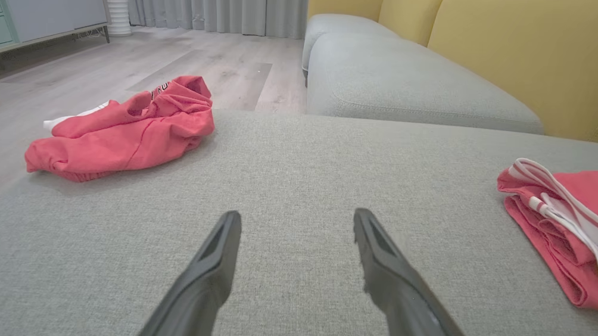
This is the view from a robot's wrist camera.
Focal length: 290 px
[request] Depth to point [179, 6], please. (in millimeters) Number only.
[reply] 3550
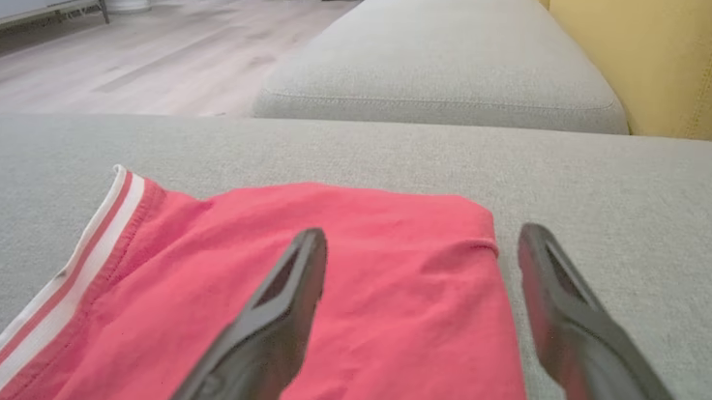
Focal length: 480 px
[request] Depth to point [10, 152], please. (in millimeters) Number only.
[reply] 437
